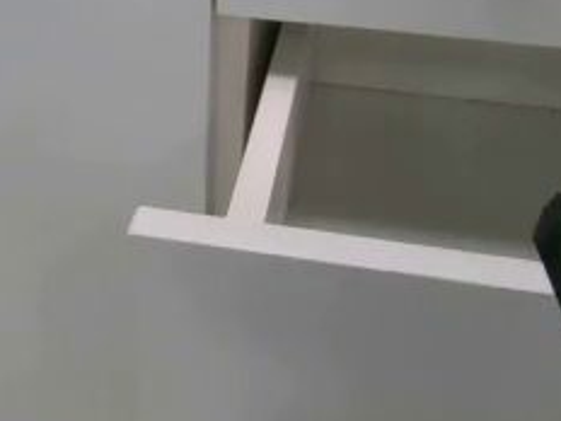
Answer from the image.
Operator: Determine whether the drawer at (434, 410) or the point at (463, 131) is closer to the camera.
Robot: drawer at (434, 410)
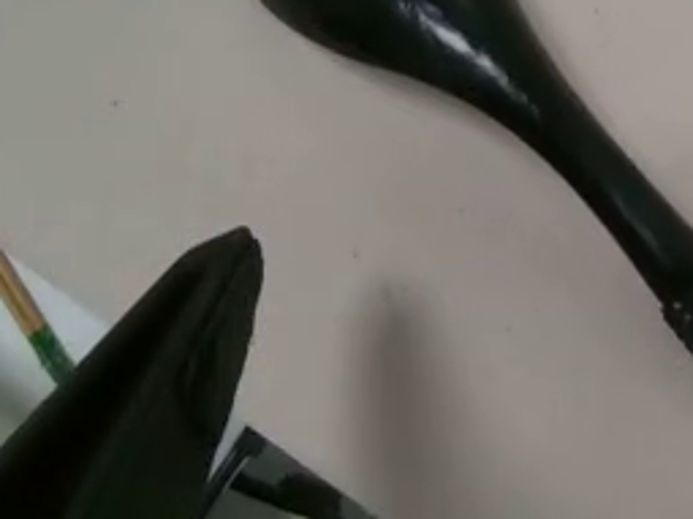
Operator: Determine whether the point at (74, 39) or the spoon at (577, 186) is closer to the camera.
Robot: spoon at (577, 186)
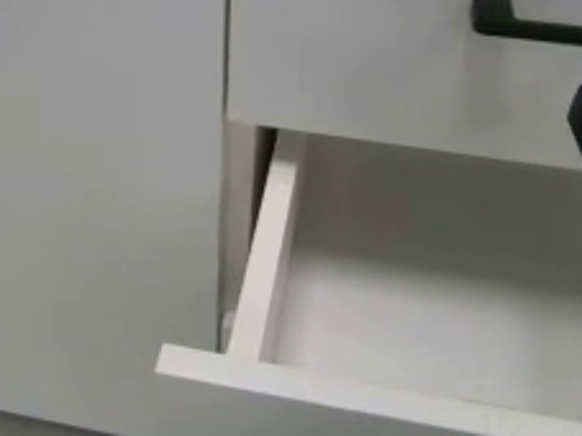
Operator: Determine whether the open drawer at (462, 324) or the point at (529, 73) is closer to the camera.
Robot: point at (529, 73)
